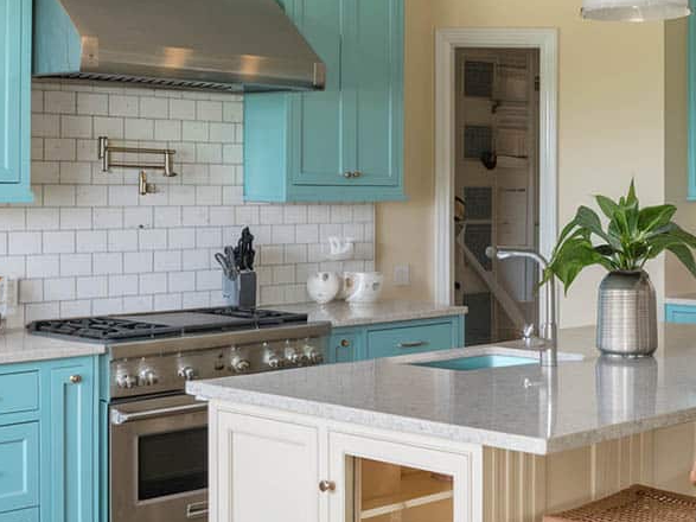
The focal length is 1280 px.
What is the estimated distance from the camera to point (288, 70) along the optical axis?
5.31m

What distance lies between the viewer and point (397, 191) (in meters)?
6.21

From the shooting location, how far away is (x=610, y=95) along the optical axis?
6653 millimetres

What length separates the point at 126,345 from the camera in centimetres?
467

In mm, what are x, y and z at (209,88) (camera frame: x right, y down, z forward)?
(-591, -740, 5567)

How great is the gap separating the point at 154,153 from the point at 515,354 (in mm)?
2100

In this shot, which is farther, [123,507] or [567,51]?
[567,51]

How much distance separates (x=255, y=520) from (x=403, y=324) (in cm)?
244

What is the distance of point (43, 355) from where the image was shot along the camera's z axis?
14.7 feet

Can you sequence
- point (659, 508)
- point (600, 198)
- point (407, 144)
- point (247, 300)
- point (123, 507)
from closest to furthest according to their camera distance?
point (659, 508), point (600, 198), point (123, 507), point (247, 300), point (407, 144)

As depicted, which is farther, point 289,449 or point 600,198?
point 600,198

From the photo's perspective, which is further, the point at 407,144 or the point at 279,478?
the point at 407,144

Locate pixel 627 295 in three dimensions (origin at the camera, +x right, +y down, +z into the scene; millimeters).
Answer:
(861, 108, 3888)

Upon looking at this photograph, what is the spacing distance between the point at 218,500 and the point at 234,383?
1.11 ft

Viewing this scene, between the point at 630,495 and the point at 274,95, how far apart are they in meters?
2.97

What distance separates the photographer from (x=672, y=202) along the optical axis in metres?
6.52

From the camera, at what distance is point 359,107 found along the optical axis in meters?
5.96

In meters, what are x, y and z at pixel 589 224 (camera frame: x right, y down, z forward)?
(0.74, -0.11, 3.89)

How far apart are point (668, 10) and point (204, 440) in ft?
7.78

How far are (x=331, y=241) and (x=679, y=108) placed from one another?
6.55 feet

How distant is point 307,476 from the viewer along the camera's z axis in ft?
10.7

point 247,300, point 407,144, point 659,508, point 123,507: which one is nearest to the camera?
point 659,508

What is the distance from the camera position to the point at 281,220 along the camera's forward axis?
6084mm
